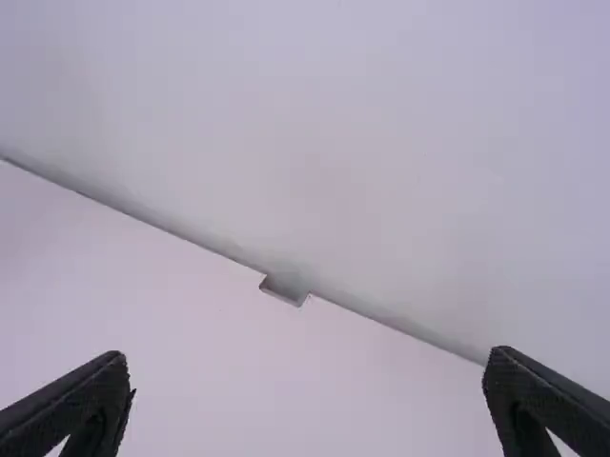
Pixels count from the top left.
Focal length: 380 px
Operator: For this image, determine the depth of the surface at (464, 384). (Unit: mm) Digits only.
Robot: 441
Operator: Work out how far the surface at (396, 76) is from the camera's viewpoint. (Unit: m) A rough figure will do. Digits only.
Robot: 0.35
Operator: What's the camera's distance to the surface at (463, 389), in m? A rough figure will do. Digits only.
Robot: 0.44
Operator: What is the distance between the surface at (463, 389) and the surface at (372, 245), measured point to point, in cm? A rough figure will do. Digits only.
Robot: 20
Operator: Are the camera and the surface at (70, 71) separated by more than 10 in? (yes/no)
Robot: Yes
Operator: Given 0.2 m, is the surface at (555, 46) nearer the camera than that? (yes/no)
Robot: No
